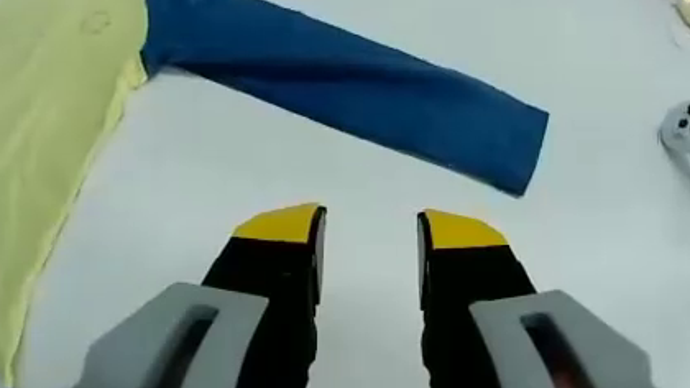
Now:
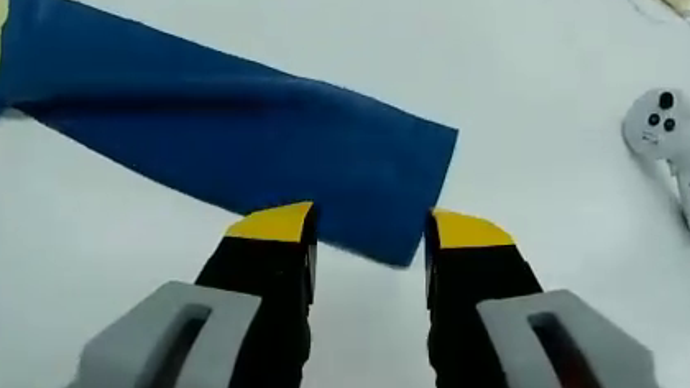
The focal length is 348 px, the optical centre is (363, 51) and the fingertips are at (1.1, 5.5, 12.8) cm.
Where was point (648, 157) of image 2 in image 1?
[676, 151]
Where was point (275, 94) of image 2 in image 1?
[422, 75]
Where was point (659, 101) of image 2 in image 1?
[687, 109]
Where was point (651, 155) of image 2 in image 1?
[679, 149]
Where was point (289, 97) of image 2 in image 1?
[431, 80]
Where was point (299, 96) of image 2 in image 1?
[438, 80]
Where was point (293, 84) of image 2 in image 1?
[432, 70]
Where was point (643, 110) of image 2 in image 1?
[674, 117]
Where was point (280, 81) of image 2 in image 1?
[422, 67]
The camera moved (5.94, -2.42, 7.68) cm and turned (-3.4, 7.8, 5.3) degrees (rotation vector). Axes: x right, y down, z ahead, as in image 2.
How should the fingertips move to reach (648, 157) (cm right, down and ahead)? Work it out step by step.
Match in image 1: (676, 151)
Lens distortion: noticeable, but triangulation still works here
Corrected for the turn = (676, 151) rotated by (3.4, -7.8, -5.3) degrees = (602, 96)
Parallax in y = 96 − 157 = -61 px
Pixels from centre = 96 − 51 = 45 px
Depth = (focal length × move down − pixels from centre × move ahead) ÷ parallax = (348 × (-2.42) − 45 × 7.68) ÷ (-61) = (-842.16 − 345.6) ÷ (-61) = -1187.76 ÷ (-61) = 19.5 cm
Right of the camera ≈ 22.3 cm
Down from the camera ≈ 8.2 cm
From the fingertips = (right, down, depth) − fingertips = (22.3, 8.2, 19.5) − (1.1, 5.5, 12.8) = (21.2, 2.7, 6.7) cm
Between the fingers? no
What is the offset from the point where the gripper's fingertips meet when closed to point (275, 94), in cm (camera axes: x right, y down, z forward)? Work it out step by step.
Match in image 1: (422, 75)
Lens distortion: small
Corrected for the turn = (422, 75) rotated by (3.4, -7.8, -5.3) degrees = (375, 51)
Parallax in x = 375 − 275 = 100 px
Pixels from centre = 375 − 363 = 12 px
Depth = (focal length × move right − pixels from centre × move ahead) ÷ parallax = (348 × 5.94 − 12 × 7.68) ÷ 100 = (2067.12 − 92.16) ÷ 100 = 1974.96 ÷ 100 = 19.7 cm
Right of the camera ≈ -5.2 cm
Down from the camera ≈ 2.5 cm
From the fingertips = (right, down, depth) − fingertips = (-5.2, 2.5, 19.7) − (1.1, 5.5, 12.8) = (-6.3, -3.0, 6.9) cm
Between the fingers? no
